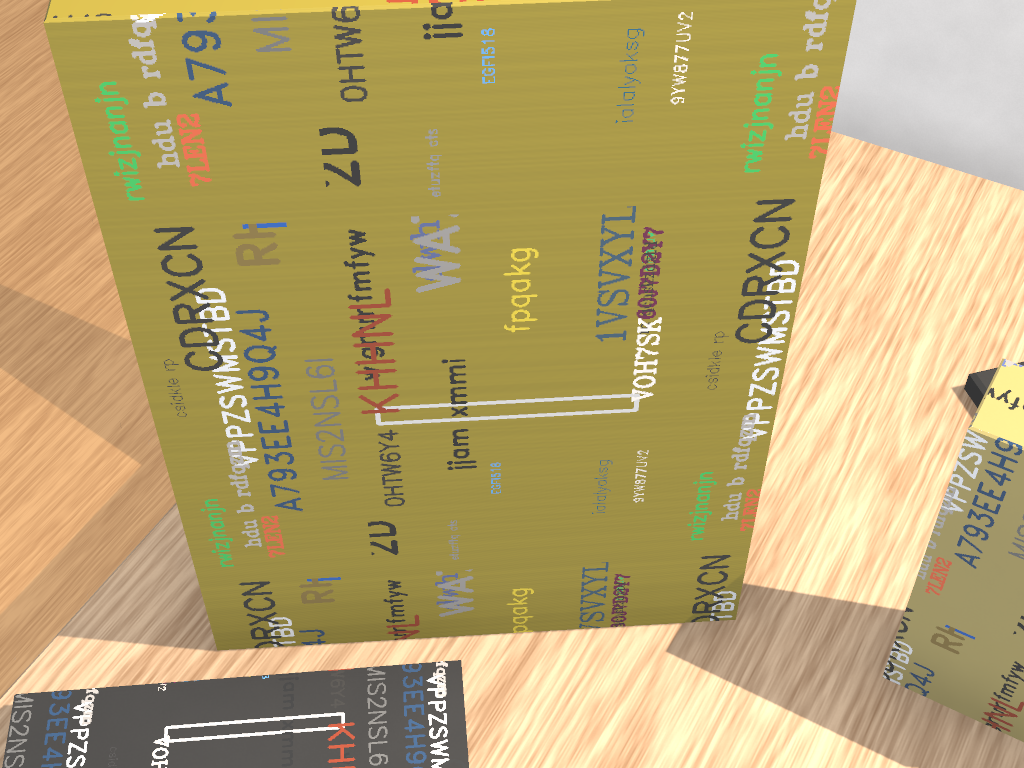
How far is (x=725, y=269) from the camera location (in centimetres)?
44.9

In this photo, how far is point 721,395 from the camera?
0.49 metres

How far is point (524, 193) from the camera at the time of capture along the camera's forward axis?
42.2 centimetres

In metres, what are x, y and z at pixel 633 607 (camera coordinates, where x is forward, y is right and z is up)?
(0.582, 0.049, -0.090)

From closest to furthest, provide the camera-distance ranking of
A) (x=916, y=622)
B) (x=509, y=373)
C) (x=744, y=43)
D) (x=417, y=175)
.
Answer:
(x=744, y=43) < (x=417, y=175) < (x=509, y=373) < (x=916, y=622)

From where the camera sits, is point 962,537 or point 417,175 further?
point 962,537

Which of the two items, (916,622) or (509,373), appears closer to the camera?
(509,373)

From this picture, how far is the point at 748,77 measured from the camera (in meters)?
0.40

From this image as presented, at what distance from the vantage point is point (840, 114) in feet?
2.65

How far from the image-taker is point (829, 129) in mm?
412

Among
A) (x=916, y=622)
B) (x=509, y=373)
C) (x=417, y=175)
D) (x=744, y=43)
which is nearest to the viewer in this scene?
(x=744, y=43)

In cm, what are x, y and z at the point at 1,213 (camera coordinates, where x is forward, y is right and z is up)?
(205.6, -72.4, 24.2)

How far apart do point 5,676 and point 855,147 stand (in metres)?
1.12

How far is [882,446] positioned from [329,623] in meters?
0.26

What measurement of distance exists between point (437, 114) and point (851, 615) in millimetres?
305

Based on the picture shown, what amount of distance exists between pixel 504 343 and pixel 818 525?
0.22 meters

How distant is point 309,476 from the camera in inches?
20.02

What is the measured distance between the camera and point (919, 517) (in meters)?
0.63

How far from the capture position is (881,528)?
626mm

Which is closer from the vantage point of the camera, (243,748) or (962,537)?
(962,537)

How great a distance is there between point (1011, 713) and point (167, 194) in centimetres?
36.4

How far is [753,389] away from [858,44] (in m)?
0.35

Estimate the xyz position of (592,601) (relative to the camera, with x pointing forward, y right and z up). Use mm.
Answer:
(577, 32, -87)
